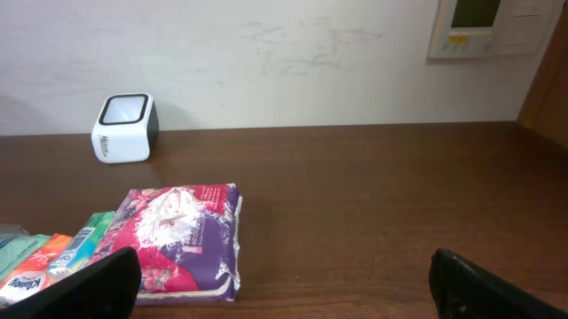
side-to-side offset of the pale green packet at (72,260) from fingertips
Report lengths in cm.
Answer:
18.2 cm to the left
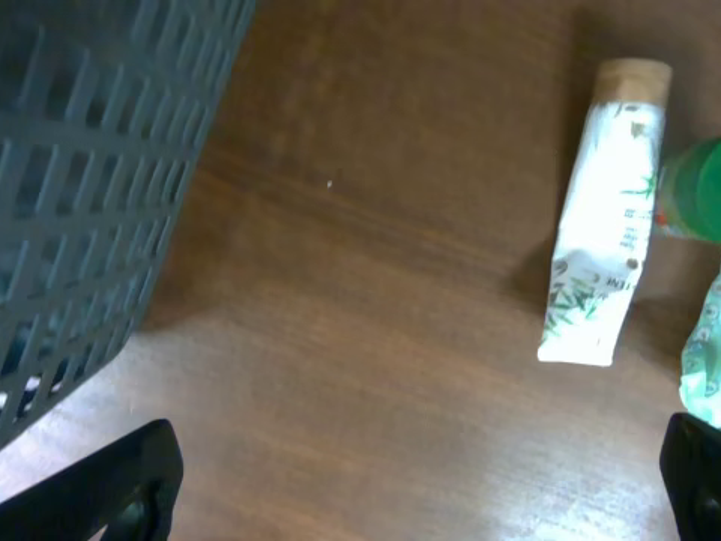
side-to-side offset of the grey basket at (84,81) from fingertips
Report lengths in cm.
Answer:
11.9 cm to the left
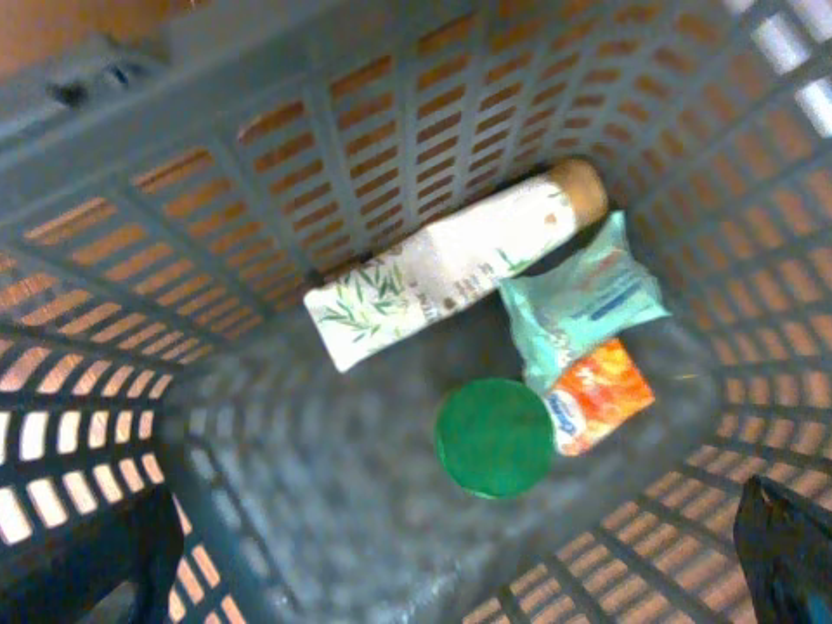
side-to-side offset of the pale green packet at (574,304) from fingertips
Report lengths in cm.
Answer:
7.3 cm to the right
